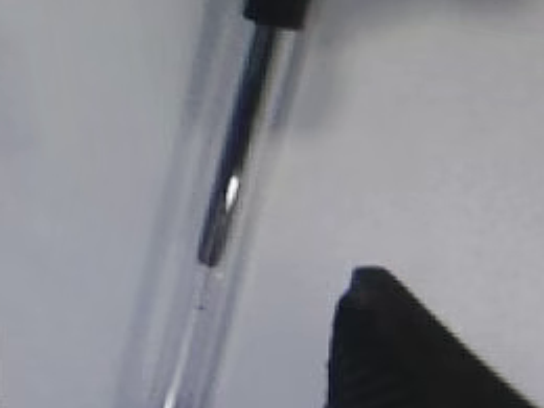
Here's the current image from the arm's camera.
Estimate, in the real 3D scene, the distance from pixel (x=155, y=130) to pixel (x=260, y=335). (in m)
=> 0.042 m
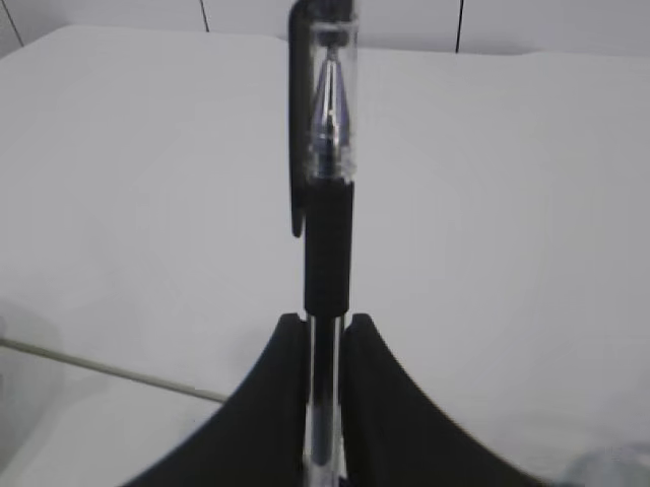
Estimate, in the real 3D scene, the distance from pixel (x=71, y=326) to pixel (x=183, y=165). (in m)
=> 0.205 m
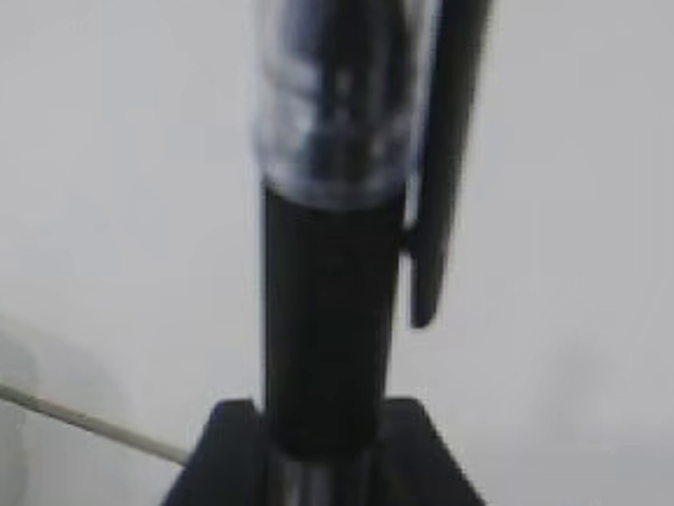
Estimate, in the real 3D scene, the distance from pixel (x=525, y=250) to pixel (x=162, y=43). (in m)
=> 0.283 m
